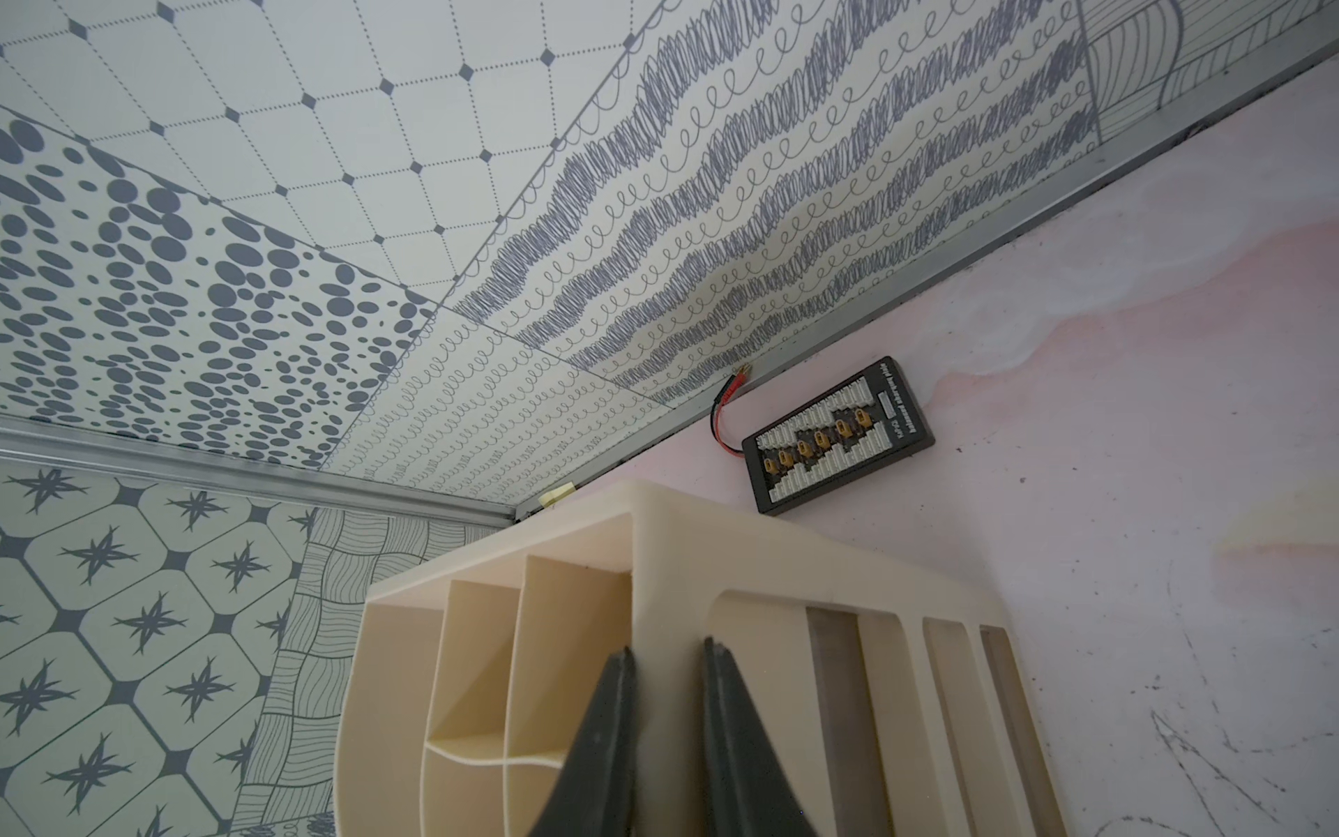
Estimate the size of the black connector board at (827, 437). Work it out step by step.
True size ≈ 14.1 cm
Endpoints: (749, 473), (914, 398)
Size in pixels = sqrt((914 - 749)^2 + (473 - 398)^2) = 181 px
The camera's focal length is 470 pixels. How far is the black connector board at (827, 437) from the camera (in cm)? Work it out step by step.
Distance from the camera = focal length * true size / size in pixels = 470 * 14.1 / 181 = 36.6 cm
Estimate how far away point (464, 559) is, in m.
0.16
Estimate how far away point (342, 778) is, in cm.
19.6
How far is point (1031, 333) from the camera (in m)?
0.30
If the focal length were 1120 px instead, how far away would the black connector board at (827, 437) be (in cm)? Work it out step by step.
Distance from the camera = focal length * true size / size in pixels = 1120 * 14.1 / 181 = 87.2 cm
